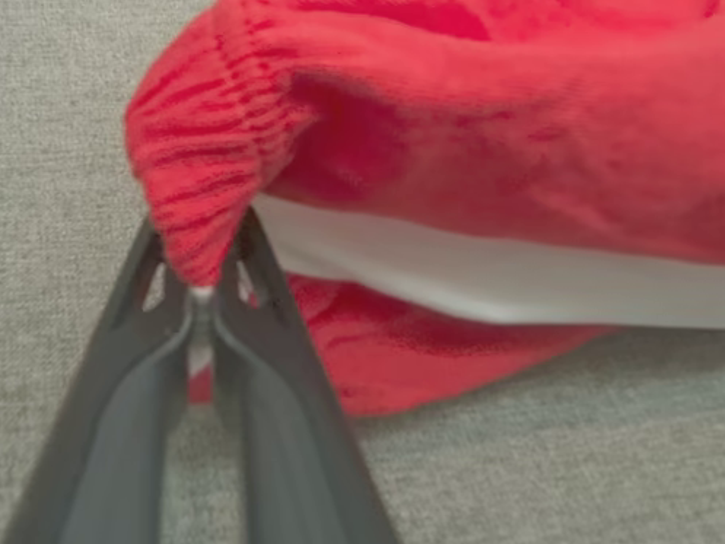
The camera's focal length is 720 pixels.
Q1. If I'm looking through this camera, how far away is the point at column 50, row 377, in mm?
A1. In camera coordinates, the point at column 50, row 377 has a depth of 136mm.

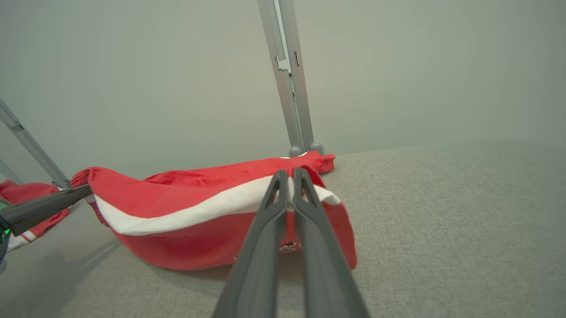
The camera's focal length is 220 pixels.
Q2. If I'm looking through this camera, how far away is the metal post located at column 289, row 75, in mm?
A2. In camera coordinates, the metal post located at column 289, row 75 has a depth of 581mm.

